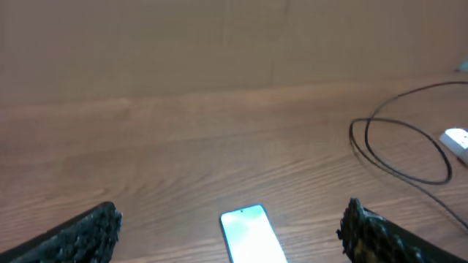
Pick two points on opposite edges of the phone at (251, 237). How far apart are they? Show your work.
Physical size ~ 7.4 cm
Edge pixels: (226, 245), (273, 232)
Size in the image = sqrt((273 - 226)**2 + (245 - 232)**2) = 49 px
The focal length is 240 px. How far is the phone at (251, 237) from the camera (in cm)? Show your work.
Distance = focal length * physical size / size in the image = 240 * 7.4 / 49 = 36.2 cm
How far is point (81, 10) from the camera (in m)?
0.435
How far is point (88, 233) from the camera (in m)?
0.077
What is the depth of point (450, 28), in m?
0.680
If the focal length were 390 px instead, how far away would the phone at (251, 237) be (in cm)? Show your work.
Distance = focal length * physical size / size in the image = 390 * 7.4 / 49 = 58.9 cm
